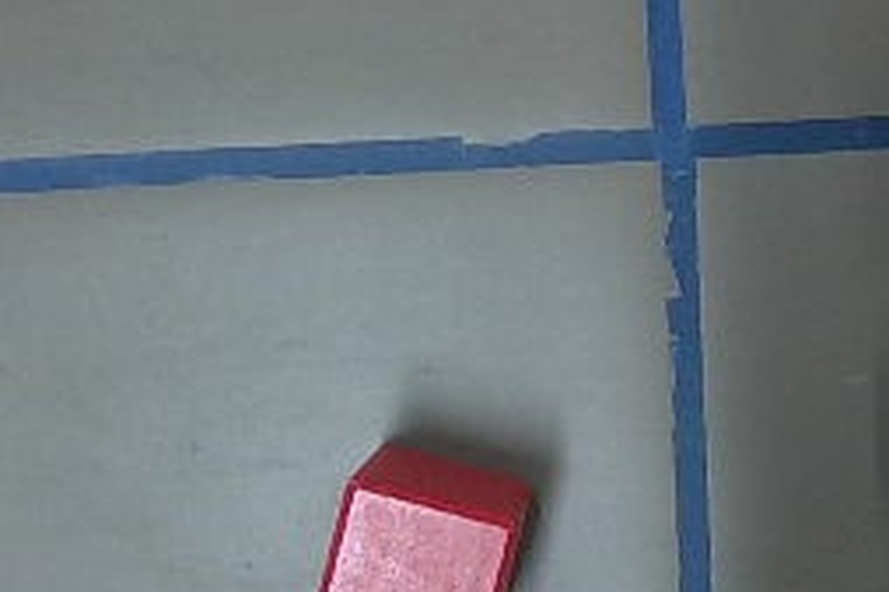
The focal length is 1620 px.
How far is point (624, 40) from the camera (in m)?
0.48
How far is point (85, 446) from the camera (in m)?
0.50
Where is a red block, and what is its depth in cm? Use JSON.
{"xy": [425, 548], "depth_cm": 45.1}
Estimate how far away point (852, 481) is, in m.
0.50
